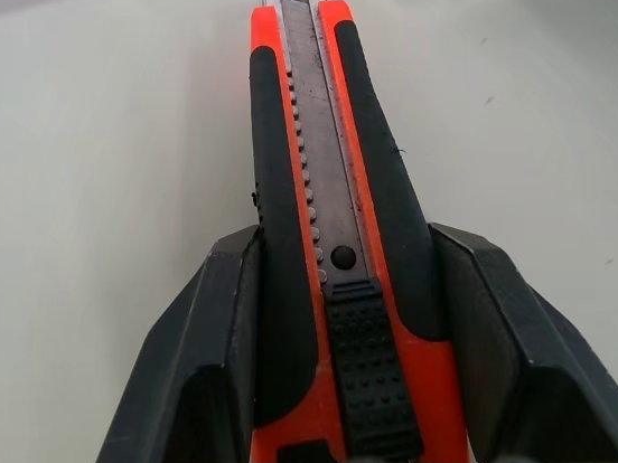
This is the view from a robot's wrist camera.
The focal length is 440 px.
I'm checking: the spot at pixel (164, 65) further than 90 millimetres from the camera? yes
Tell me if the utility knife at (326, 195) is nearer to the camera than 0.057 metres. no
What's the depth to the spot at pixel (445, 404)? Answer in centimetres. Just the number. 7.4
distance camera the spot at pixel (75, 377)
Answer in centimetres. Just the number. 9.3
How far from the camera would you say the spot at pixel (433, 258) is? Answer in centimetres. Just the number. 8.7
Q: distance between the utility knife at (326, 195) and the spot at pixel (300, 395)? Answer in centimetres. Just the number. 4.3
